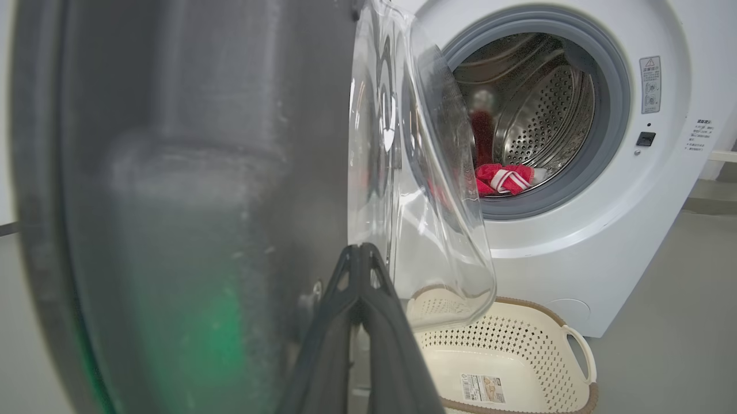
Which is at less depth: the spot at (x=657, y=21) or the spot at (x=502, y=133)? spot at (x=657, y=21)
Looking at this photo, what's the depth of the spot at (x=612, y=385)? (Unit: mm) 503
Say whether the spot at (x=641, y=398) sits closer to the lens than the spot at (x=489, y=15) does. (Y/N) N
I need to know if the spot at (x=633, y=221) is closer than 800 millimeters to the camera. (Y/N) Y
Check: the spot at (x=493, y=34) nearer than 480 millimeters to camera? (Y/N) Y
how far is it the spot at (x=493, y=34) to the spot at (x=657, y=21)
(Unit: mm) 201
